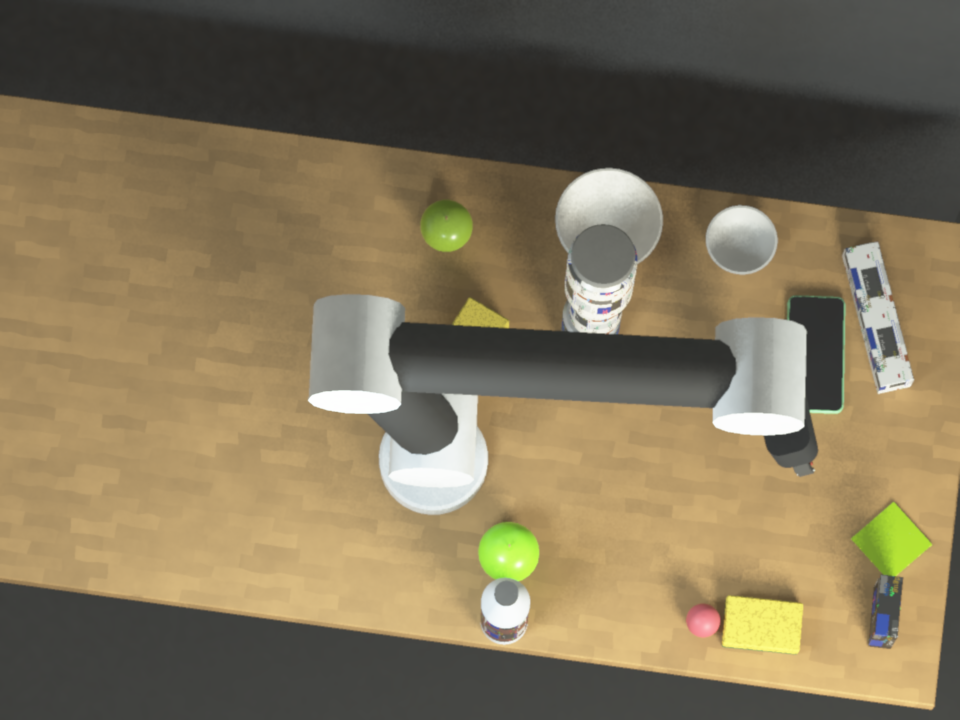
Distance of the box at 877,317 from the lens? 5.19 metres.
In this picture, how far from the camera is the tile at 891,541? 5.15 metres.
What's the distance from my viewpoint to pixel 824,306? 5.22 metres.
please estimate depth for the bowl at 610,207 5.26 metres.
